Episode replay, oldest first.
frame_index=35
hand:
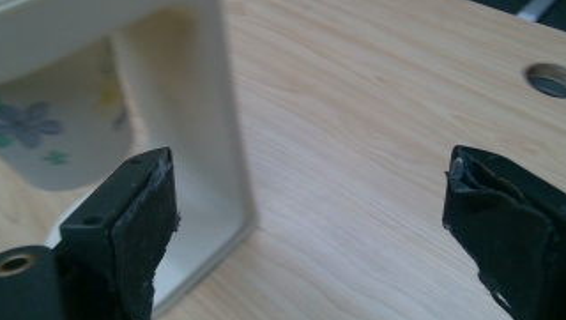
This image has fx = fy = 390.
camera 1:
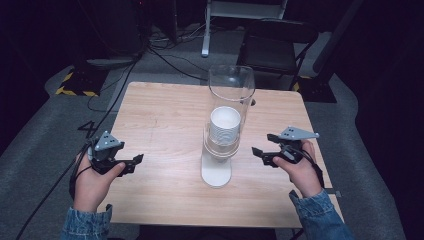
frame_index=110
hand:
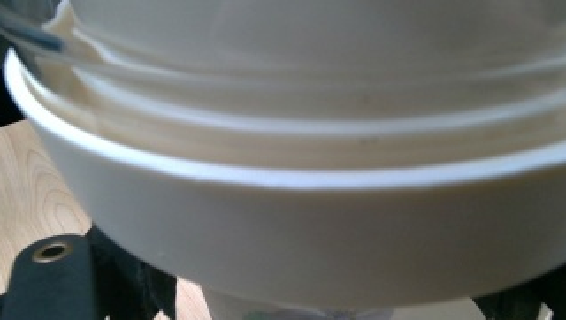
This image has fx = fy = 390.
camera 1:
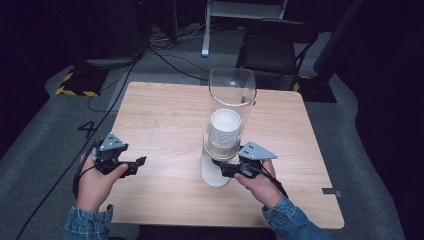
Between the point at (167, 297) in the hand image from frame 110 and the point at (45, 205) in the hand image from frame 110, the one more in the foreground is the point at (167, 297) in the hand image from frame 110.
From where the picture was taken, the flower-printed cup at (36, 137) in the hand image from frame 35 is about 13.4 centimeters away.
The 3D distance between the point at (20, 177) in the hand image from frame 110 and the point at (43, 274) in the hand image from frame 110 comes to 31.9 centimeters.
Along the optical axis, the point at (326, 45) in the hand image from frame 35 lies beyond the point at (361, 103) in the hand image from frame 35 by 5.4 centimeters.
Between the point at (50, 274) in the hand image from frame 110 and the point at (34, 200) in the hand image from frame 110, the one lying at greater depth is the point at (34, 200) in the hand image from frame 110.
